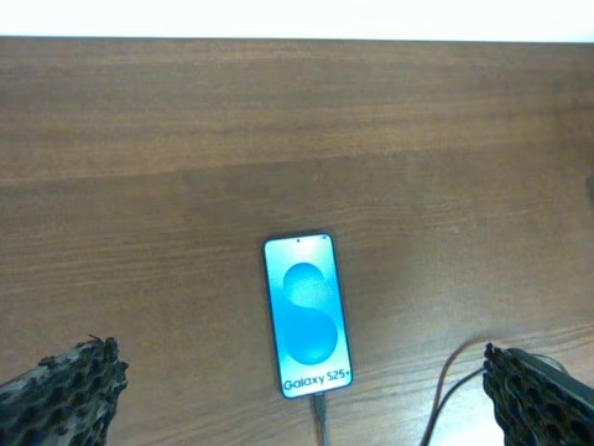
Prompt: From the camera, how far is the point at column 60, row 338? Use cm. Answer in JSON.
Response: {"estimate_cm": 36.5}

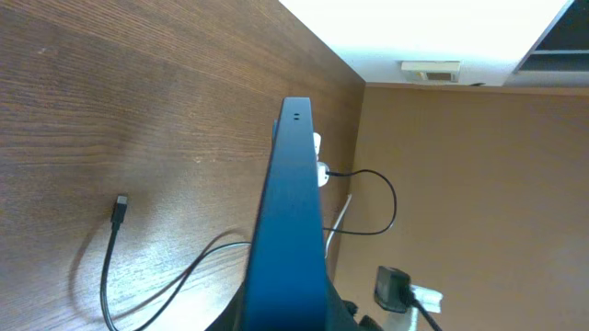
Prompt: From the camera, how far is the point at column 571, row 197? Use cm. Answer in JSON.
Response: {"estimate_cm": 72.1}

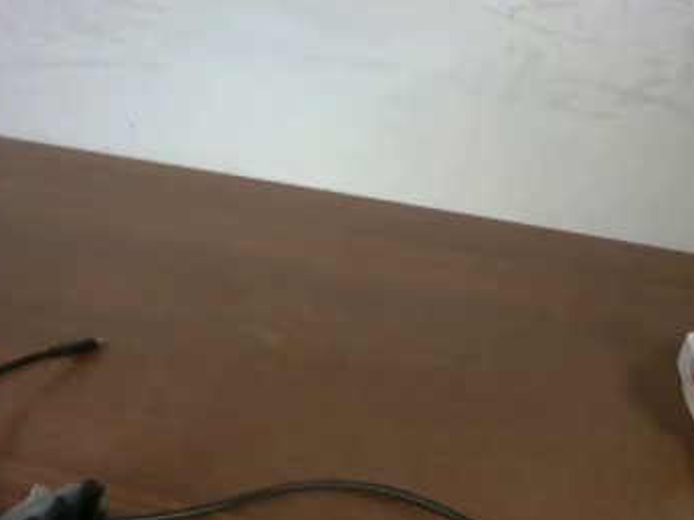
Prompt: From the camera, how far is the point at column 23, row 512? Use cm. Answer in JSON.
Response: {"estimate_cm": 8.3}

